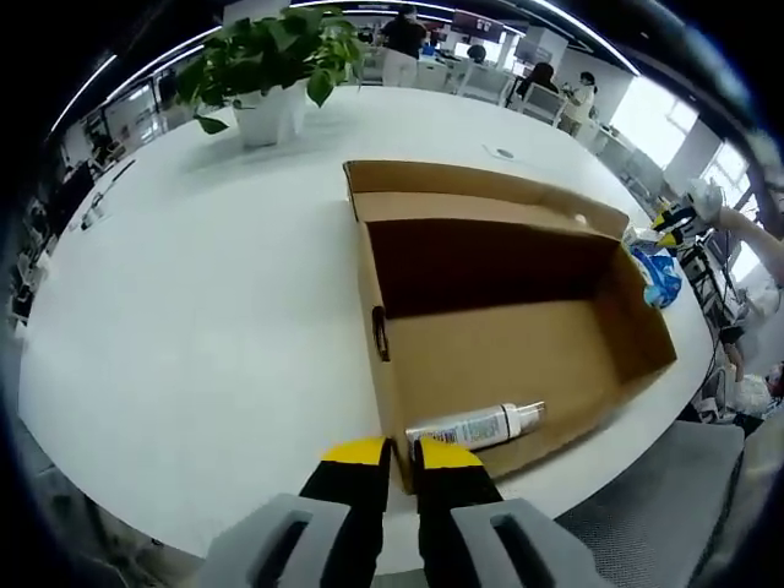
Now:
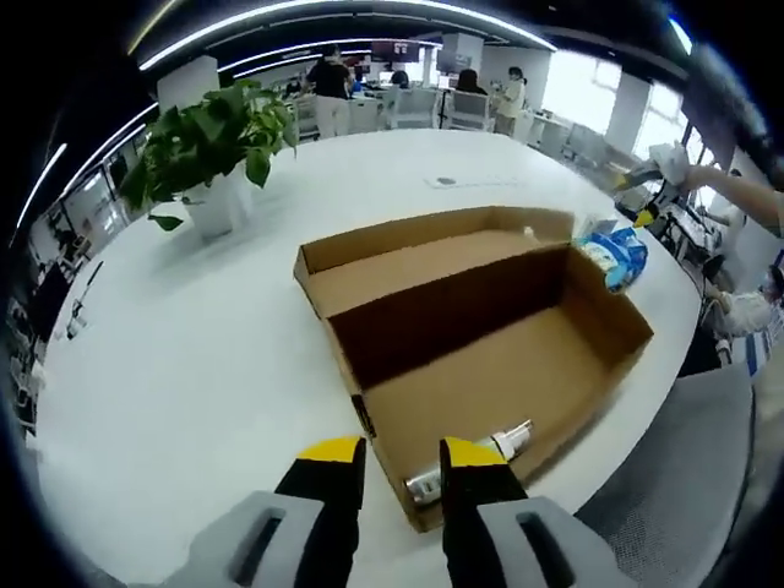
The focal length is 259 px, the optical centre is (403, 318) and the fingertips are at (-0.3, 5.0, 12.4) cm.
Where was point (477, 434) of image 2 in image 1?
[488, 400]
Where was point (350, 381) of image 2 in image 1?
[376, 293]
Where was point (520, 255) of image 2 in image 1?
[570, 233]
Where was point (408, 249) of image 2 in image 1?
[459, 196]
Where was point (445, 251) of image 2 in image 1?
[496, 207]
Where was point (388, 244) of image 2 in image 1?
[440, 186]
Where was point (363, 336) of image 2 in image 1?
[398, 257]
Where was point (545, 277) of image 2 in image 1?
[587, 268]
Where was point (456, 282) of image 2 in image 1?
[506, 232]
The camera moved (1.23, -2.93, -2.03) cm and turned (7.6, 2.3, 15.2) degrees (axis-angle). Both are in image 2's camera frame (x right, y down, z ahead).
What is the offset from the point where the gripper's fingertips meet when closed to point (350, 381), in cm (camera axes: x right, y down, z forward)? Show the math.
Same point in image 1: (376, 293)
Lens distortion: small
Corrected for the turn = (376, 293) rotated by (-7.6, -2.3, -15.2) degrees = (365, 336)
Parallax in y = 336 - 381 = -45 px
Pixels from centre = 336 - 318 = 18 px
Depth = (focal length * move down - pixels from centre * move ahead) / parallax = (259 * (-2.93) - 18 * (-2.03)) / (-45) = (-758.87 - (-36.54)) / (-45) = -722.33 / (-45) = 16.1 cm
Right of the camera ~ -3.4 cm
Down from the camera ~ 4.0 cm
Offset = (right, down, depth) - fingertips = (-3.4, 4.0, 16.1) - (-0.3, 5.0, 12.4) = (-3.1, -1.0, 3.7) cm
Is that point where the fingertips would close? no
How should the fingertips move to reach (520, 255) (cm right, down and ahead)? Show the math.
Same point in image 1: (570, 233)
Lens distortion: too large to triangulate
Depth by eye ~ 23.2 cm
Right of the camera ~ 11.5 cm
Down from the camera ~ -6.3 cm
Offset = (right, down, depth) - fingertips = (11.5, -6.3, 23.2) - (-0.3, 5.0, 12.4) = (11.8, -11.3, 10.8) cm
Is that point where the fingertips would close? no
